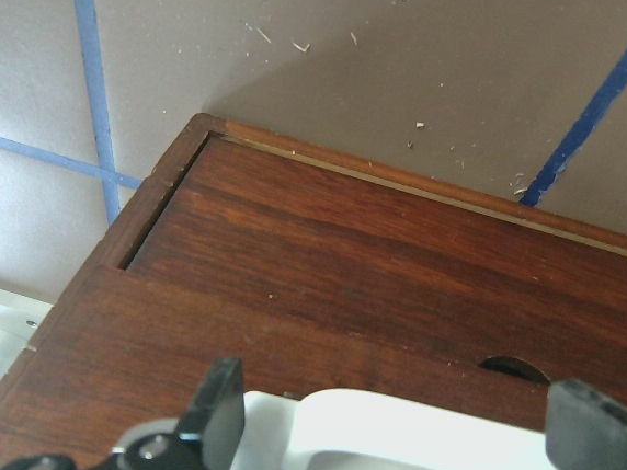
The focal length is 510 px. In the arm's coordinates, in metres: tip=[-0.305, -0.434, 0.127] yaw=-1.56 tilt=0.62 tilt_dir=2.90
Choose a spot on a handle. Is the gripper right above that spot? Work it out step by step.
Handle: pixel (384, 434)
Where the gripper would land: (432, 122)
Gap right in the image ≈ -0.001 m
Gap up in the image ≈ -0.027 m
Image right, in the arm's axes = (cos(yaw), sin(yaw)) = (cos(-1.56), sin(-1.56)) = (0.011, -1.000)
Image up, in the arm's axes = (-sin(yaw), cos(yaw)) = (1.000, 0.011)
Move = gap right * image right + gap up * image up = -0.001 * (0.011, -1.000) + (-0.027) * (1.000, 0.011) = (-0.027, 0.001) m
New position = tip + move = (-0.305, -0.434) + (-0.027, 0.001) = (-0.332, -0.433) m
Length of the move = sqrt((-0.027)^2 + 0.001^2) = 0.027 m
Lined up (within 0.02 m)? 0.027 >= 0.02, so no
